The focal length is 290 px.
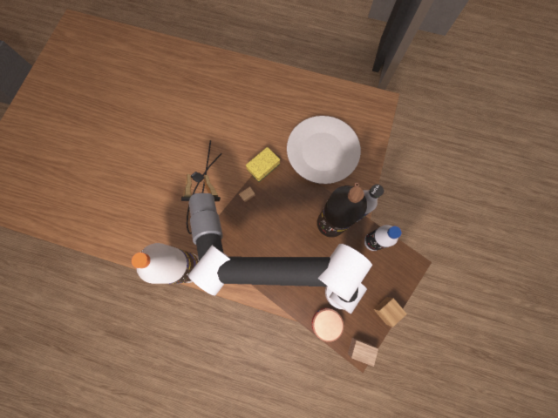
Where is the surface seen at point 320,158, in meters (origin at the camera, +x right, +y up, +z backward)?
(0.134, 0.165, -0.951)

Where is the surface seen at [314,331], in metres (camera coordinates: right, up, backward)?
(0.096, -0.333, -0.798)

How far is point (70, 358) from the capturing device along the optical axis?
1.445m

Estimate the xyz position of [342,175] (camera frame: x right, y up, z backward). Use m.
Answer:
(0.198, 0.105, -0.920)

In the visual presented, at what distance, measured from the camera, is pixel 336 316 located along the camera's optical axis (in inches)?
31.64

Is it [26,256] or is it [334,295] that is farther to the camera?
[26,256]

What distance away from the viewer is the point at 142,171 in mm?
946

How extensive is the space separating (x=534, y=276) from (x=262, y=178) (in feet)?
5.141

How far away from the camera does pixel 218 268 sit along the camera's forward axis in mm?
558

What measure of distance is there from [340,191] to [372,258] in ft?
1.049

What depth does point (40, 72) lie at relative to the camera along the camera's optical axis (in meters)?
1.039

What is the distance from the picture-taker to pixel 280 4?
1.965 m

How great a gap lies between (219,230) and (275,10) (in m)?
1.916

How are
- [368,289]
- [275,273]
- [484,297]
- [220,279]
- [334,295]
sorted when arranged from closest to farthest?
[275,273], [220,279], [334,295], [368,289], [484,297]

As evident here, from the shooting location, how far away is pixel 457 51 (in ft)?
6.129

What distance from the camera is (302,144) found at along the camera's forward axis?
3.153 ft

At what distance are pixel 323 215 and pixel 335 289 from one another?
12.51 inches

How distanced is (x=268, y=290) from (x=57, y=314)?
4.292ft

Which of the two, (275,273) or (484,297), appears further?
(484,297)

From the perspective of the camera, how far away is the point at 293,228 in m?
0.899

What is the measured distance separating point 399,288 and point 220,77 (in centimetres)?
90.6

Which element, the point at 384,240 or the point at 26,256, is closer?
the point at 384,240

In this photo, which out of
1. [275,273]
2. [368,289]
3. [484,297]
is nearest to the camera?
[275,273]
